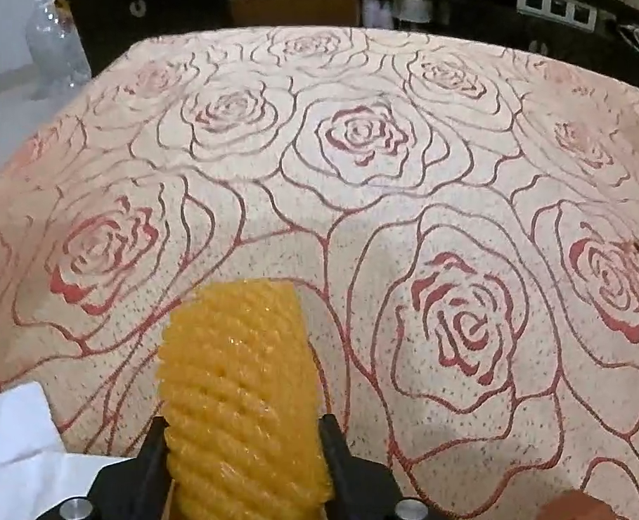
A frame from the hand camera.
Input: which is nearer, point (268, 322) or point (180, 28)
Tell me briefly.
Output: Point (268, 322), it seems.
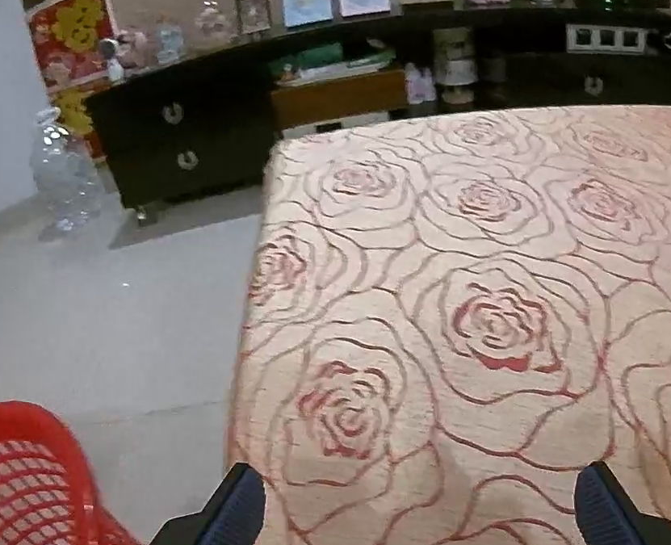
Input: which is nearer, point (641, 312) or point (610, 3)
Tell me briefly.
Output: Point (641, 312), it seems.
